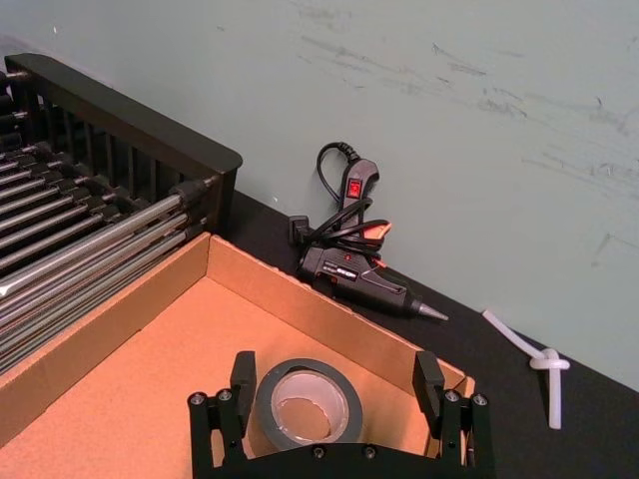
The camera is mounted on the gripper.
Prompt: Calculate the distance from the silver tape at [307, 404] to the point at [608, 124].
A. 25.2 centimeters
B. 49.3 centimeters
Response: A

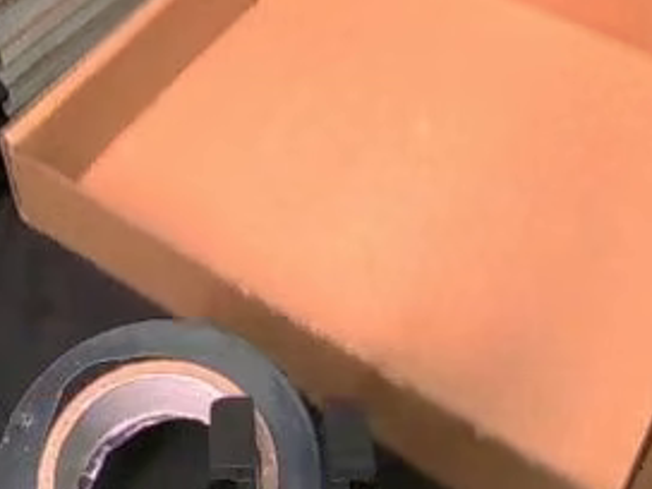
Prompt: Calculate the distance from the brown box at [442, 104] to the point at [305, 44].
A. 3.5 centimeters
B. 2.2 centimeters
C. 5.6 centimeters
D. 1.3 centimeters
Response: C

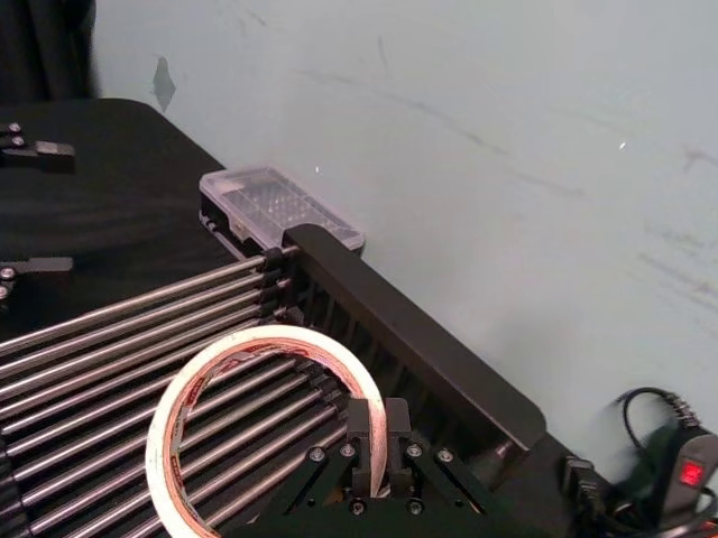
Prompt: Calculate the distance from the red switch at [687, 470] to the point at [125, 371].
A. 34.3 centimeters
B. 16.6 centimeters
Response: A

